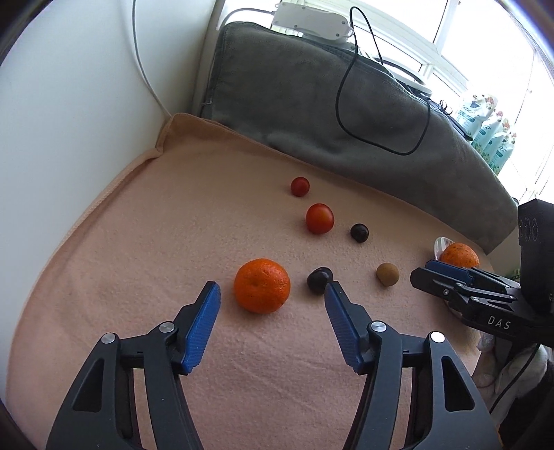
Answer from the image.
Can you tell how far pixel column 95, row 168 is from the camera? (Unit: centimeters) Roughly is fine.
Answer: That's 14 centimeters.
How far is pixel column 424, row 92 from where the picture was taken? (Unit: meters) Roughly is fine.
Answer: Roughly 0.38 meters.
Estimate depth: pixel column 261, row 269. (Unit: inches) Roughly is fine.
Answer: The depth is 6 inches.
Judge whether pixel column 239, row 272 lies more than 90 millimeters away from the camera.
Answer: Yep.
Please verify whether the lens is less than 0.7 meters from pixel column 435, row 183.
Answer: Yep.
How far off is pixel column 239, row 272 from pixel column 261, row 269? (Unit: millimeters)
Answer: Straight line: 17 millimeters.
